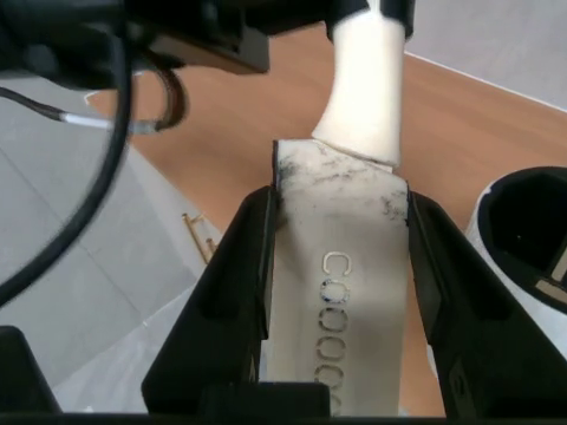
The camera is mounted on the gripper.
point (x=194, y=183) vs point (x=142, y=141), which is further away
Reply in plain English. Of point (x=194, y=183) and point (x=142, y=141), the camera is farther from point (x=142, y=141).
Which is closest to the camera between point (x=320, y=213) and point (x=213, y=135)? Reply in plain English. Comparing how far point (x=320, y=213) and point (x=213, y=135) are from the camera, the nearer is point (x=320, y=213).
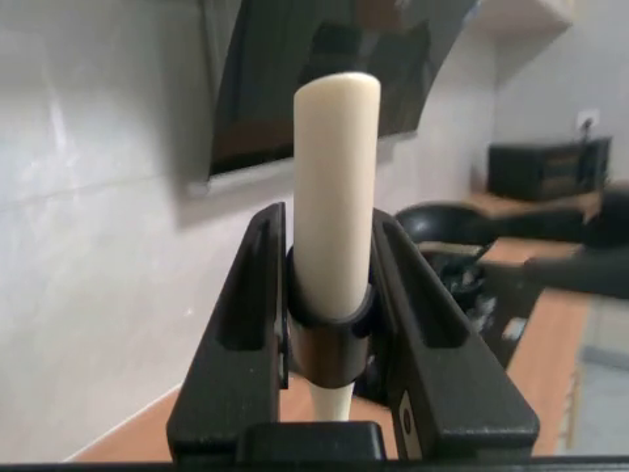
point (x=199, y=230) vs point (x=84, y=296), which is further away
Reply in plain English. Of point (x=199, y=230) and point (x=84, y=296), the camera is farther from point (x=199, y=230).
